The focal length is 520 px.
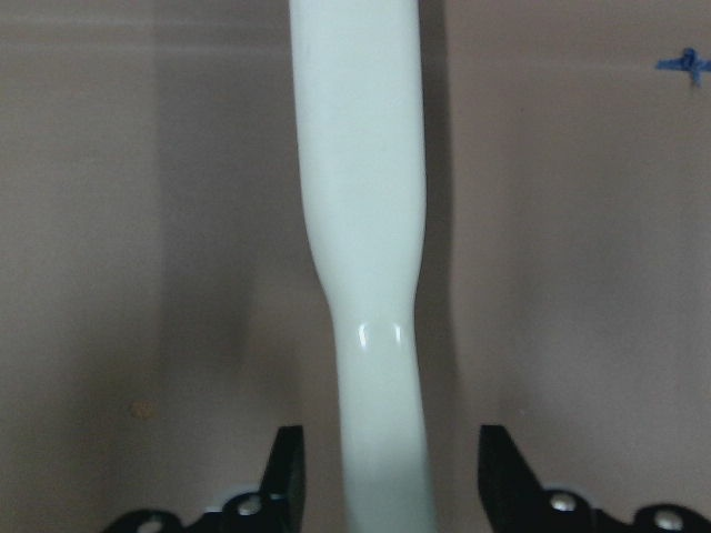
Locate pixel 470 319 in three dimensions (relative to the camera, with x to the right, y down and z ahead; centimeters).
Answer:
(4.6, 2.1, 21.0)

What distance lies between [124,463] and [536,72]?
22.9cm

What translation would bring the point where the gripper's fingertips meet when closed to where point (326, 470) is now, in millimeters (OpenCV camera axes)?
(-25, 23, 46)

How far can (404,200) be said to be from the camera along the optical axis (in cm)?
15.3

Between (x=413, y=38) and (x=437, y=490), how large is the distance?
169mm

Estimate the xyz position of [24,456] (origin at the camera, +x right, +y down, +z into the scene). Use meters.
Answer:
(-0.130, 0.073, 0.200)

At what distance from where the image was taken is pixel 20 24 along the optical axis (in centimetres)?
20.3

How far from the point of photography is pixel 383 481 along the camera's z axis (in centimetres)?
14.0

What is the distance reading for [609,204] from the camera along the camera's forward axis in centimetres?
21.5

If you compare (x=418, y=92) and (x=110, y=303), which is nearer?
(x=418, y=92)

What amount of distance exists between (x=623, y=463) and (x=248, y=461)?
6.05 inches

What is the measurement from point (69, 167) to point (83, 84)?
33 mm

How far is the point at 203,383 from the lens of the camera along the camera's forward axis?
0.669 ft

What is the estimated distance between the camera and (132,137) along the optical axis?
20.4 centimetres

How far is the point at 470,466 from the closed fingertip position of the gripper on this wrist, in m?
0.063

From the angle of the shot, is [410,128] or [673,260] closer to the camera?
[410,128]

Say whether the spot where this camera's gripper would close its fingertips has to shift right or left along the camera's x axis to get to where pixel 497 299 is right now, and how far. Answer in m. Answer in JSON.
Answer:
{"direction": "right", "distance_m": 0.044}

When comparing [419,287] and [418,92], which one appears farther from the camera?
[419,287]

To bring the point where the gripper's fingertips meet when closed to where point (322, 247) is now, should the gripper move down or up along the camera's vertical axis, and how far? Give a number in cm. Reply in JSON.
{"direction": "up", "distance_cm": 6.4}

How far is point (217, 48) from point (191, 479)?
17.2 centimetres

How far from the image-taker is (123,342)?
203 mm

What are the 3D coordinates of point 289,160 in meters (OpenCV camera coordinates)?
(-0.028, -0.044, 0.208)

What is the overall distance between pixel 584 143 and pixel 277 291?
0.141 m

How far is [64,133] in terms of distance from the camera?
203 millimetres

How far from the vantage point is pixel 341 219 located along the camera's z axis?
151mm
